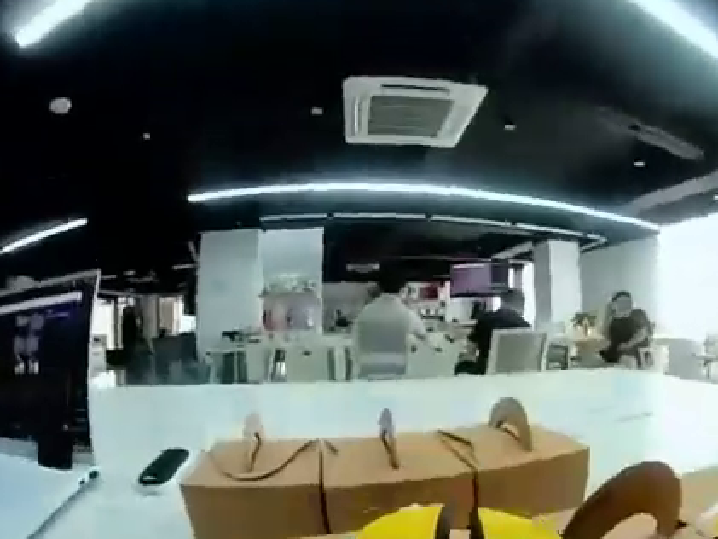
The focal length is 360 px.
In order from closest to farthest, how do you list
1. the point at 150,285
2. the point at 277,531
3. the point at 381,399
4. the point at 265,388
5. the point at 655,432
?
the point at 277,531
the point at 655,432
the point at 381,399
the point at 265,388
the point at 150,285

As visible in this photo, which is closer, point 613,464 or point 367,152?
point 613,464

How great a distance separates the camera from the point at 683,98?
1.699 m

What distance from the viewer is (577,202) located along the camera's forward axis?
3939 mm

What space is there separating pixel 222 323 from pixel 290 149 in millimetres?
2611

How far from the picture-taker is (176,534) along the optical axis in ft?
0.752

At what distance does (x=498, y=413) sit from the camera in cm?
26.2

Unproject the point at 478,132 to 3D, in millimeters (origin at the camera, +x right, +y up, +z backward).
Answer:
(967, 1254, -2914)

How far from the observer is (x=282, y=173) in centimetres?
375.1

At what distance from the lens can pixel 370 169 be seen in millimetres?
3753

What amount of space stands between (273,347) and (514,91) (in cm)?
304.4

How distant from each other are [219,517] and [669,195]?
495.3 centimetres

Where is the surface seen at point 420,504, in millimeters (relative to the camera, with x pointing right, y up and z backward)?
(32, -144, -186)

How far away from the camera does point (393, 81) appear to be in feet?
6.917

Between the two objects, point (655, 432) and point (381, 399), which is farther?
point (381, 399)

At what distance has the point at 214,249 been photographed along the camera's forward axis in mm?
4996

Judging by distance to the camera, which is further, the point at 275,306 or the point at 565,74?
the point at 275,306

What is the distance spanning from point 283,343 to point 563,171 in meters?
3.432

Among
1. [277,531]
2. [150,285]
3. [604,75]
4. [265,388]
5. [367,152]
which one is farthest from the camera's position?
[150,285]

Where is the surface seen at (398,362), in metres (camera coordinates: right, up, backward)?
(0.304, -0.734, -2.774)

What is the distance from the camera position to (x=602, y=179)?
3367mm

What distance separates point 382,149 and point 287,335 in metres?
2.098

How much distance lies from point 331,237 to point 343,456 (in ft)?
16.980
